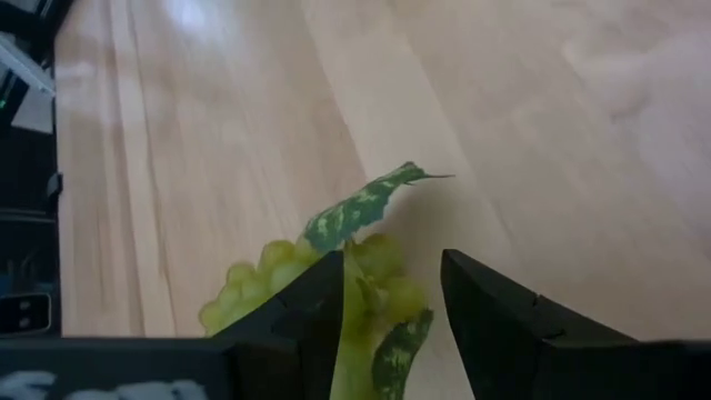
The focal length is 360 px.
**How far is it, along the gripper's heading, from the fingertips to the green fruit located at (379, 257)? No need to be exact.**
2 centimetres

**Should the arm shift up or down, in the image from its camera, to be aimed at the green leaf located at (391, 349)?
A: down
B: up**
A

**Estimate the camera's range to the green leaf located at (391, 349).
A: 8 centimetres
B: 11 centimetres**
B

